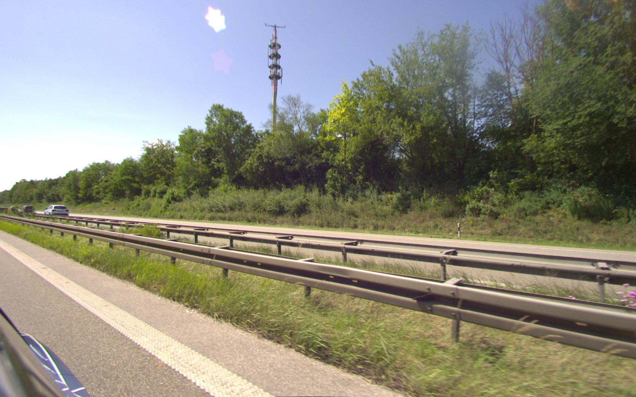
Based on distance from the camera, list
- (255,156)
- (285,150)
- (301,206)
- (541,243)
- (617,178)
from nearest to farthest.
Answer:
(541,243) < (617,178) < (301,206) < (285,150) < (255,156)

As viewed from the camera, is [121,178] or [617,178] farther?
[121,178]

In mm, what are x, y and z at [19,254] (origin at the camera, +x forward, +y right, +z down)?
(10121, -8996, 1709)

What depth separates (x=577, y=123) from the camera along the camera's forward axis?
2316cm

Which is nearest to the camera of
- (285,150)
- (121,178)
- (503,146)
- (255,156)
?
(503,146)

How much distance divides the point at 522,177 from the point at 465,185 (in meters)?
4.19

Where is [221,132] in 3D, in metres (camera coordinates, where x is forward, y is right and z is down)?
(51.05, -14.09, -9.82)

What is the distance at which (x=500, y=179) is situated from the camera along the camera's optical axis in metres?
26.6

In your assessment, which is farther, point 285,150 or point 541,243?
point 285,150

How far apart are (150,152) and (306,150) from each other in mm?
53706

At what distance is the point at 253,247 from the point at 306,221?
70.0 feet

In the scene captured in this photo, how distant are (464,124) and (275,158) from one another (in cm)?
2125

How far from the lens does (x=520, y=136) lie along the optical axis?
1022 inches

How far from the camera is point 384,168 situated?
129 feet

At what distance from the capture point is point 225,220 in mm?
43588

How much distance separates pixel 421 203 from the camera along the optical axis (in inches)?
1124

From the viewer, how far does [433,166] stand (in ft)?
107

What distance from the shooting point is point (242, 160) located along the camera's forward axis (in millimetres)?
51312

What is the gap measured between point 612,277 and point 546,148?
20.5m

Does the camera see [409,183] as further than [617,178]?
Yes

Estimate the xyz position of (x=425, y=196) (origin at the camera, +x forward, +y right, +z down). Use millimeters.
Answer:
(29349, 9948, -48)

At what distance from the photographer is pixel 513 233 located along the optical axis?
71.6 feet

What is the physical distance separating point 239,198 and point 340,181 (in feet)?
48.5
